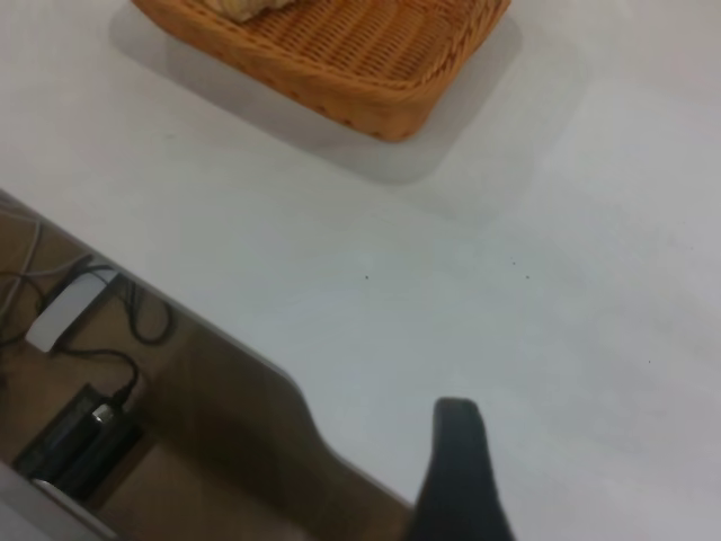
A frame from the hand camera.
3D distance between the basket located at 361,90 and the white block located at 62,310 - 107.4 cm.
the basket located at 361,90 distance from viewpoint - 42.2 cm.
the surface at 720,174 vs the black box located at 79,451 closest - The surface at 720,174.
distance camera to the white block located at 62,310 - 132.0 cm.
